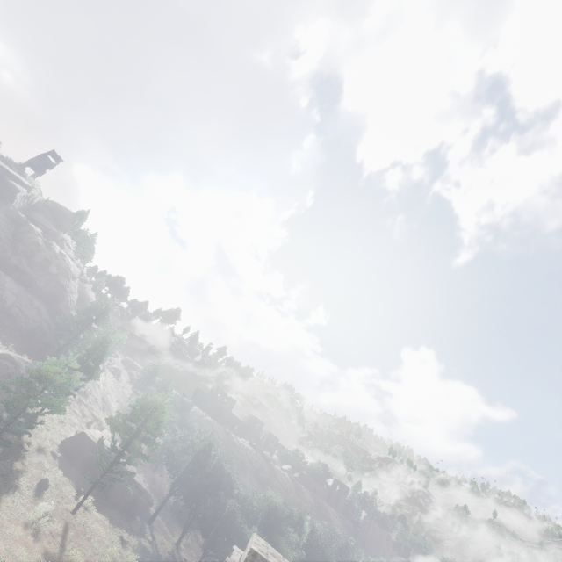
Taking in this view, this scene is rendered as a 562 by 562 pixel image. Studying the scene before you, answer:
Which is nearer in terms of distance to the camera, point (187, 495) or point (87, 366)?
point (87, 366)

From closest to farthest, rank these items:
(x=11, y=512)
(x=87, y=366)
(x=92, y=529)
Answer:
1. (x=11, y=512)
2. (x=92, y=529)
3. (x=87, y=366)

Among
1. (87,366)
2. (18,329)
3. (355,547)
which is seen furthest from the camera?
(355,547)

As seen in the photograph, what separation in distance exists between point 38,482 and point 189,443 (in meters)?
19.3

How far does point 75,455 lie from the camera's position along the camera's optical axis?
31.4 metres

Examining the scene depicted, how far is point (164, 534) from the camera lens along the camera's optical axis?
37219 mm

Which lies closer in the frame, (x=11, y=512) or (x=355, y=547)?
(x=11, y=512)

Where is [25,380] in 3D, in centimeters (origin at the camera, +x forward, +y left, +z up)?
(2097, 1910, -744)

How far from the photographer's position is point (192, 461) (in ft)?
128

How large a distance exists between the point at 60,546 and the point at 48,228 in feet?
183

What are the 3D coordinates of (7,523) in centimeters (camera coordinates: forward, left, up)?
(1905, 1854, -1646)

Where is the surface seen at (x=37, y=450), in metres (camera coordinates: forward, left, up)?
(26.73, 23.18, -16.17)

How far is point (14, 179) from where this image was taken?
167ft

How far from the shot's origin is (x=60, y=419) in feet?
117

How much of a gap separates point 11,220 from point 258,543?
63.4 metres

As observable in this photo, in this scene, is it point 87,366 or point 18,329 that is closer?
point 87,366

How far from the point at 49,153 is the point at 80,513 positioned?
77895mm

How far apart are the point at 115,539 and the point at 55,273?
38409 millimetres

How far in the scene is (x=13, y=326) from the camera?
3938 centimetres

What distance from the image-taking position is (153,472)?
54.0 meters

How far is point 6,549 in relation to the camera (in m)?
17.6

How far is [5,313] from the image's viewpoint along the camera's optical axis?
38.3 meters

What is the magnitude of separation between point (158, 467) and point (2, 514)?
4580cm
